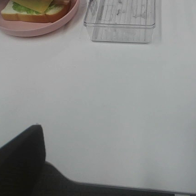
Q: Estimate the sideways and vertical offset of the tray at 121,8 from the gripper's line of sight.
a) 15 millimeters right, 34 millimeters down
b) 15 millimeters right, 34 millimeters up
A: b) 15 millimeters right, 34 millimeters up
Q: distance gripper fingertips→the plate at 32,28?
a) 716 millimeters
b) 420 millimeters
A: b) 420 millimeters
Q: For this image, determine the depth of the tray at 121,8.
a) 318 millimeters
b) 816 millimeters
c) 509 millimeters
A: c) 509 millimeters
